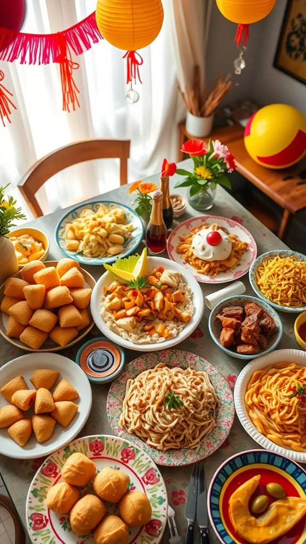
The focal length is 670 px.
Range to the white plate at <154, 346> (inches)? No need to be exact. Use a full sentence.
The z-distance from the camera to the white plate at <154, 346> is 61 in.

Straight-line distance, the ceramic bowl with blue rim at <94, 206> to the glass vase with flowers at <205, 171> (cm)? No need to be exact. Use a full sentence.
Measured in 3D, the distance from the ceramic bowl with blue rim at <94, 206> to the glass vase with flowers at <205, 171> is 33 cm.

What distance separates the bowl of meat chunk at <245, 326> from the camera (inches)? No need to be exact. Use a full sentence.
The range from the camera to the bowl of meat chunk at <245, 326> is 62 in.

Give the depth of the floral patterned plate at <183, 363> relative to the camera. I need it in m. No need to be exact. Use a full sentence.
The range from the camera to the floral patterned plate at <183, 363> is 1.57 m.

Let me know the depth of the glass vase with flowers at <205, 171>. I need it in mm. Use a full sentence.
Relative to the camera, the glass vase with flowers at <205, 171> sits at a depth of 1825 mm.

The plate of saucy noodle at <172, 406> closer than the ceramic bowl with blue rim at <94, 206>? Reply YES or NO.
YES

